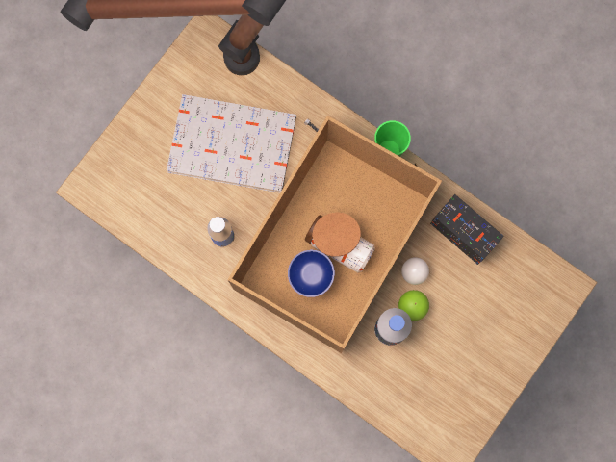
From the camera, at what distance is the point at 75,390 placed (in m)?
2.988

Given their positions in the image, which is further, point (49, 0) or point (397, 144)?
point (49, 0)

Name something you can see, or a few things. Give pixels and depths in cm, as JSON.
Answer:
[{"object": "box", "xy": [466, 229], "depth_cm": 220.4}, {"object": "ball", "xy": [415, 270], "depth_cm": 221.5}]

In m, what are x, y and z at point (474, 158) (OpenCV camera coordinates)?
(0.474, -0.206, 3.093)

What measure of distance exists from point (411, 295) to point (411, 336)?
96 millimetres

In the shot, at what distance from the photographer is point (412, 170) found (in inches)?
84.92

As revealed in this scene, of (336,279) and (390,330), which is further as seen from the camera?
(336,279)

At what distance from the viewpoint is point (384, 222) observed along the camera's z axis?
2286 mm

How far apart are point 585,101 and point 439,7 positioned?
0.502 m

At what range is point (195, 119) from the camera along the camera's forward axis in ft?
7.554

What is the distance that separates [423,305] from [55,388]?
124.6 centimetres

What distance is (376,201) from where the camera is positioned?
90.30 inches

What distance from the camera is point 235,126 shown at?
2.300 metres

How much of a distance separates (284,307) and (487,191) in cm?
102.8

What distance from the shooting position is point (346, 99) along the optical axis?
10.245 ft

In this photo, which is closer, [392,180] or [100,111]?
[392,180]

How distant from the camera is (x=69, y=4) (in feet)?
6.548

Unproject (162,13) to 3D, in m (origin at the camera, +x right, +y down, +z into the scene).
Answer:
(-0.261, -0.389, 1.953)
